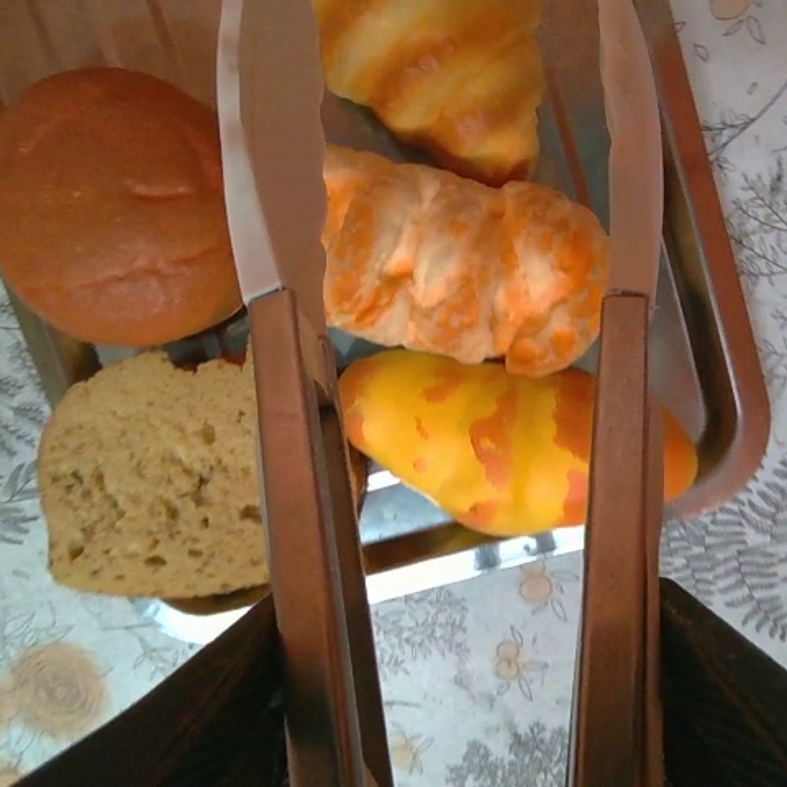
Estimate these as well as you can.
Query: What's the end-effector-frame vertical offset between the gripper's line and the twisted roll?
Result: Up 22 millimetres
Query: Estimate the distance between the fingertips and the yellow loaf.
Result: Roughly 112 millimetres
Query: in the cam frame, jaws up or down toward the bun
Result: Up
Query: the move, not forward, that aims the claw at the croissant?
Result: Left 10 millimetres and up 77 millimetres
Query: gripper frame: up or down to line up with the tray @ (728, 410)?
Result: Down
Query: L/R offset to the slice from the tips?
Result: Left 111 millimetres
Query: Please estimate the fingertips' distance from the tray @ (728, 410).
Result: Roughly 168 millimetres
